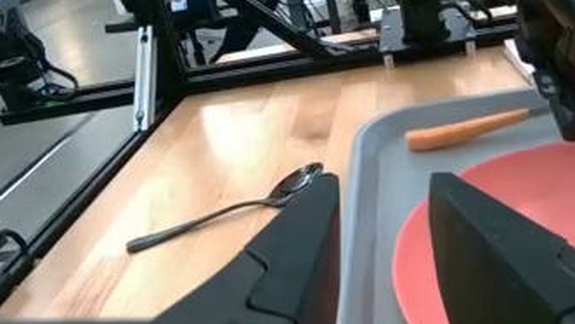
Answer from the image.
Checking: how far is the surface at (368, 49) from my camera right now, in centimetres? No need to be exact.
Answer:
75 cm
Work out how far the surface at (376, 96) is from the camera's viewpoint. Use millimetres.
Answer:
658 mm
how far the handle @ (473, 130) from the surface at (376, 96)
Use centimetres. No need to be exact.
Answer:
18 cm
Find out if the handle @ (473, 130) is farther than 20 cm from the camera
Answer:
yes
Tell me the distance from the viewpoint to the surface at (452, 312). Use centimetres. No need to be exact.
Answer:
9 cm
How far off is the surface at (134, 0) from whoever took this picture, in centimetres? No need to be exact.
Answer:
78 cm
